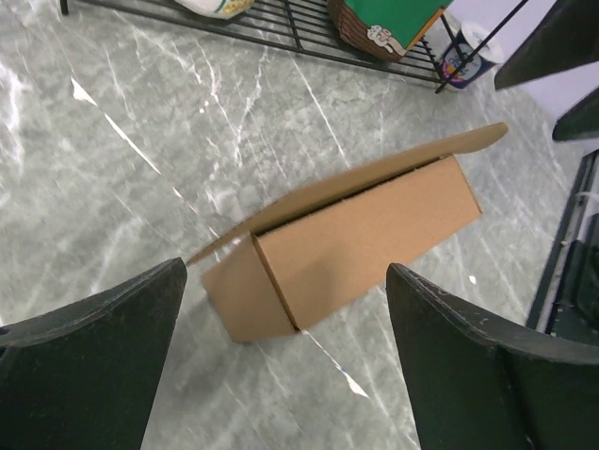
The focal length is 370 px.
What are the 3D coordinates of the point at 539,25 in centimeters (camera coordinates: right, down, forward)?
(17.1, -14.2, 26.1)

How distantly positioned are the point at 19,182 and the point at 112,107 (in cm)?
8.8

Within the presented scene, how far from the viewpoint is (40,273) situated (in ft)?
0.711

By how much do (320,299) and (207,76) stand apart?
0.247 meters

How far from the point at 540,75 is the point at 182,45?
30.1 centimetres

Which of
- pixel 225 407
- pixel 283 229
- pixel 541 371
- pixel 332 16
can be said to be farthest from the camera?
pixel 332 16

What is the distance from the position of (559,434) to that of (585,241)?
0.546 metres

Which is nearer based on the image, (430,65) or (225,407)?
(225,407)

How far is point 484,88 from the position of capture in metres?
0.555

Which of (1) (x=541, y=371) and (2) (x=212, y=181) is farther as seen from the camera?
(2) (x=212, y=181)

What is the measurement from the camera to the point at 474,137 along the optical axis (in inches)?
9.35

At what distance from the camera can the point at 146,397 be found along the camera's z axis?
115 mm

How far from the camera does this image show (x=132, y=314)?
105mm

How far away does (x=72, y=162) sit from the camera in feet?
0.825

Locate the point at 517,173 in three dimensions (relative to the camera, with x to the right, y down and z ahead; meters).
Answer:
(0.293, -0.070, 0.492)

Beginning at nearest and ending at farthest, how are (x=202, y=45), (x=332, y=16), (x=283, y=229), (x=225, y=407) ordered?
(x=283, y=229), (x=225, y=407), (x=202, y=45), (x=332, y=16)

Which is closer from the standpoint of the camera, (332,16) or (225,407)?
(225,407)

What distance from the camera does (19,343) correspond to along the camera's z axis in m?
0.067

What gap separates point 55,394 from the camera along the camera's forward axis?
72mm

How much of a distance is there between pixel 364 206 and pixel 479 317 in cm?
12.5

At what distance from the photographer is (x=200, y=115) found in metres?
0.313

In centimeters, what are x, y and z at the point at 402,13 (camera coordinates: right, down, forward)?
(10.8, -22.2, 38.5)

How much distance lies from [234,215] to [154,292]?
170mm
